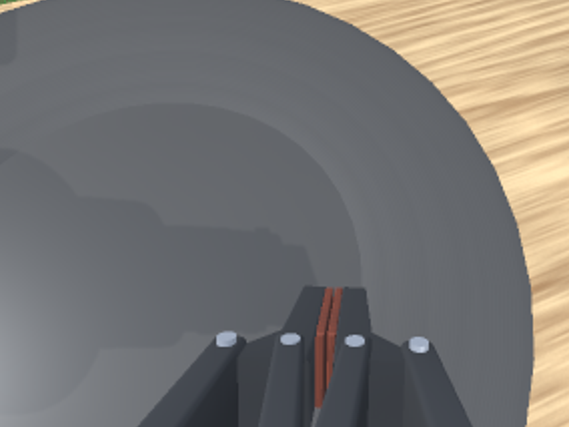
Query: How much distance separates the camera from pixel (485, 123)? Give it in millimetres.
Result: 219
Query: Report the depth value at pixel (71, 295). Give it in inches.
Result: 7.7
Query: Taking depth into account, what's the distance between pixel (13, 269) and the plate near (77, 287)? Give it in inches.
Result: 0.9
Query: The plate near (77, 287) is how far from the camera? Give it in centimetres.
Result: 19.8
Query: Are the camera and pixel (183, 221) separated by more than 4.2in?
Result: yes
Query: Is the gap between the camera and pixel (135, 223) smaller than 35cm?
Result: yes
